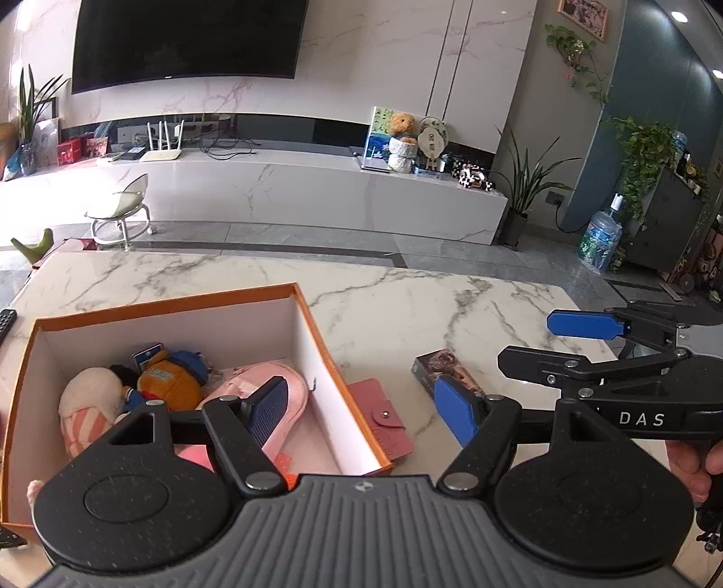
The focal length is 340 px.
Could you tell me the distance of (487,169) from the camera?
5.935 ft

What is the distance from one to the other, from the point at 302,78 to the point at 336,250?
0.871 m

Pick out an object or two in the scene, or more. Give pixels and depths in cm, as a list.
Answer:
- pink wallet (384, 419): 34.1 cm
- orange container (316, 335): 29.2 cm

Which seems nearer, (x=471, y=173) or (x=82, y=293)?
(x=82, y=293)

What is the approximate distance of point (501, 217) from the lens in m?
1.843

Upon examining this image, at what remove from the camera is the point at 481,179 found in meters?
1.640

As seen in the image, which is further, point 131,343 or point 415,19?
point 415,19

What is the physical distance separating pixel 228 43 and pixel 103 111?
2.598ft

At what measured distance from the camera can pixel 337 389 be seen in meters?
0.259

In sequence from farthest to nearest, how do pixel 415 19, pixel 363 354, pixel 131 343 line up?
pixel 415 19 > pixel 363 354 > pixel 131 343

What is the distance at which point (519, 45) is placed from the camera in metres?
1.312

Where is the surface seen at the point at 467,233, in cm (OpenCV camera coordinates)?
(57.1, -37.8, 176.4)

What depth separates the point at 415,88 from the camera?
4.769ft

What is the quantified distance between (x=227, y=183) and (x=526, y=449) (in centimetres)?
148.3

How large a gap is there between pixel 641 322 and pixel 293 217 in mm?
1529

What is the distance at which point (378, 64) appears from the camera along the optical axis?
134.7cm

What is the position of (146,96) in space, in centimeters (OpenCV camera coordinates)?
(-109.0, -103.4, 118.8)

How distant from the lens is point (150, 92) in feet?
3.893
